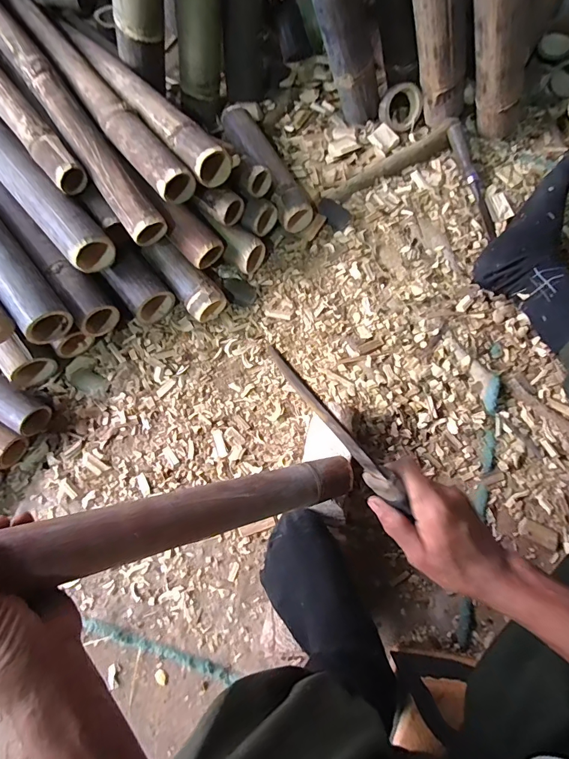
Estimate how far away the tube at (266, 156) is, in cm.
70.0
